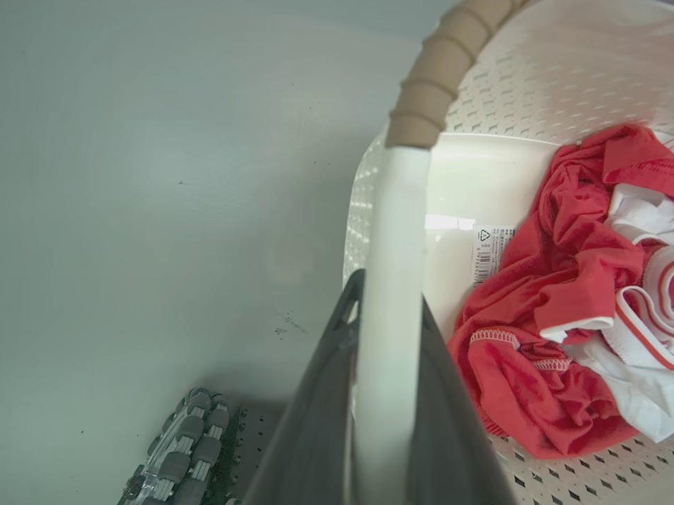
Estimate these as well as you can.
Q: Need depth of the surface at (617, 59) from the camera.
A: about 4.8 in
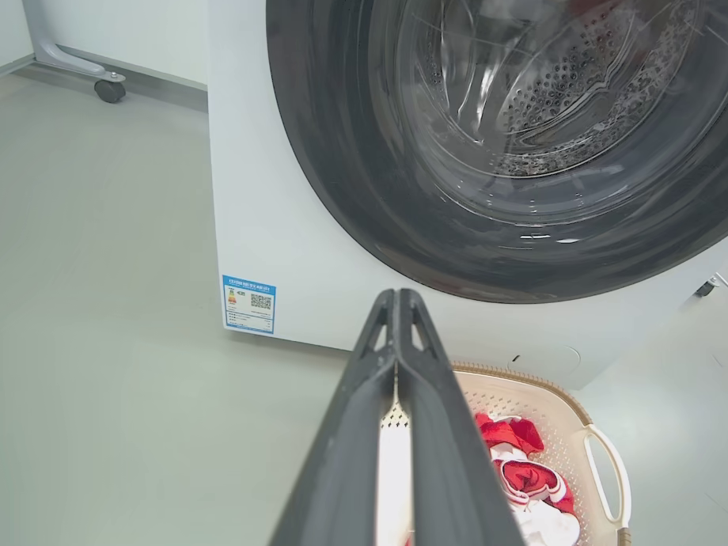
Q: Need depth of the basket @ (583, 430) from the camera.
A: about 17.9 in
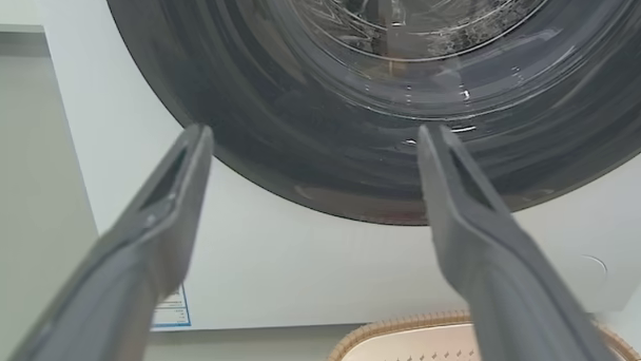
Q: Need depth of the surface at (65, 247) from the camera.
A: about 27.3 in
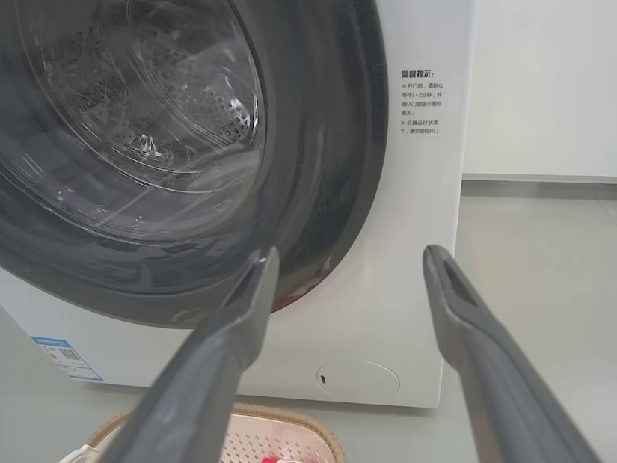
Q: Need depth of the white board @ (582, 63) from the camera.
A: about 27.4 in
